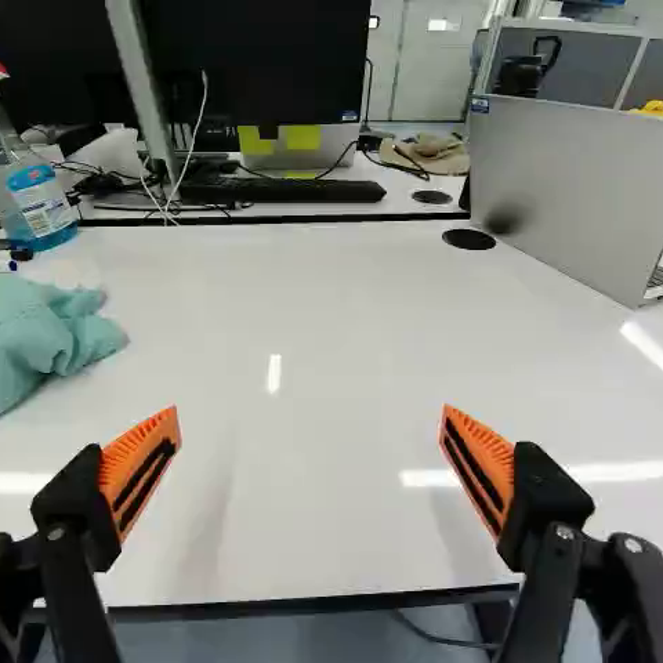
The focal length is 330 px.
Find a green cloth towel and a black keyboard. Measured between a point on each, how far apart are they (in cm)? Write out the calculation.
Green cloth towel: at (26, 332), depth ≈ 28.4 cm
Black keyboard: at (224, 189), depth ≈ 68.9 cm
Difference in the image plane ≈ 32.1 cm
Depth difference = 68.9 - 28.4 = 40.5 cm
Distance = √(difference in the image plane² + depth difference²) = √(32.1² + 40.5²) = 51.7 cm
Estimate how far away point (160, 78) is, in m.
0.511
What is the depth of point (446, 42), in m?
3.836
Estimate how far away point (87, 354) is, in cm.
32.3
